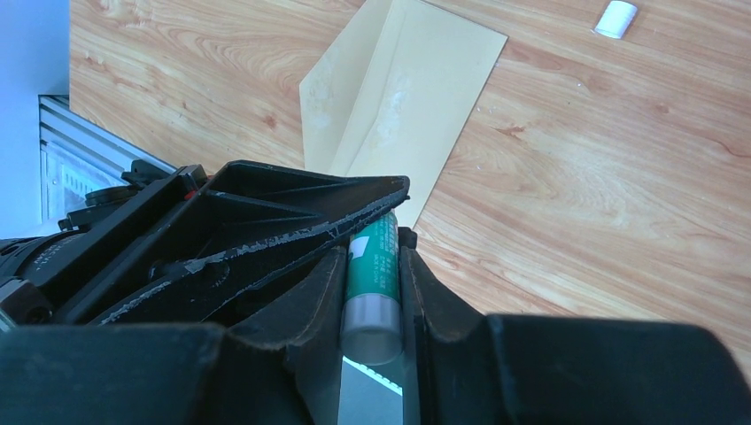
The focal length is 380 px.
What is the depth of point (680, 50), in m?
0.283
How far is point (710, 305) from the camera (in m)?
0.320
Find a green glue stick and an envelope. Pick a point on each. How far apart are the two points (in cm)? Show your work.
Green glue stick: at (371, 322), depth: about 10.4 cm
Envelope: at (392, 86), depth: about 37.2 cm
Offset in the image plane: about 15.4 cm
Depth offset = 37.2 - 10.4 = 26.8 cm
Total distance = sqrt(offset in the image plane^2 + depth offset^2) = sqrt(15.4^2 + 26.8^2) = 30.9 cm
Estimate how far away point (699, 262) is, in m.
0.315
